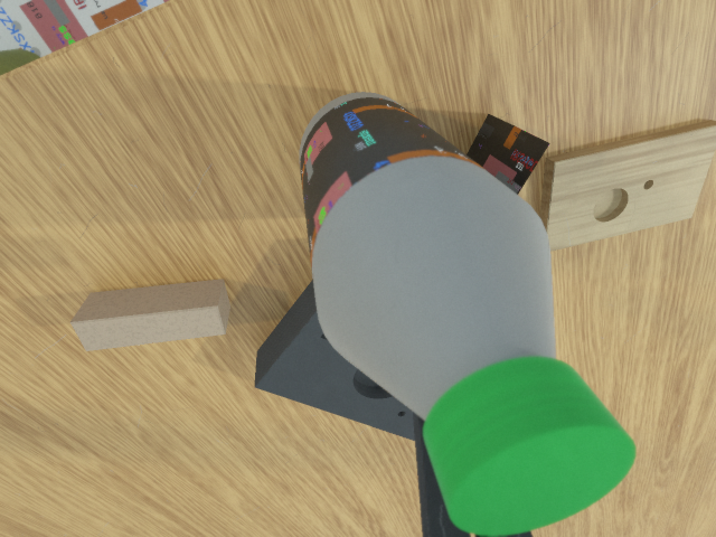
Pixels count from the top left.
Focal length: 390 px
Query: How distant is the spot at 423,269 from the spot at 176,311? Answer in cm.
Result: 16.2
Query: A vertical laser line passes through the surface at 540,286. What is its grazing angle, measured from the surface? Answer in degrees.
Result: 29
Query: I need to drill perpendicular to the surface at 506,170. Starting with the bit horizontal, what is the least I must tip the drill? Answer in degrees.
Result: 0
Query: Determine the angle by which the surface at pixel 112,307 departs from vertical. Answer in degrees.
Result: 0
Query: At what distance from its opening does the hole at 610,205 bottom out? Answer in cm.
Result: 0.5
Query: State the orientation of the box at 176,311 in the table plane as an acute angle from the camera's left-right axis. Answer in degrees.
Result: 1
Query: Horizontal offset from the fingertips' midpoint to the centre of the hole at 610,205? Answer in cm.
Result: 13.9
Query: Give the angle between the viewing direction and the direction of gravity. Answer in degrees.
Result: 34
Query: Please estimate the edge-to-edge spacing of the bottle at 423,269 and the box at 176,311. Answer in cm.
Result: 7.1
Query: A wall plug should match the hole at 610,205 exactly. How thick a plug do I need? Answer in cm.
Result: 2.1
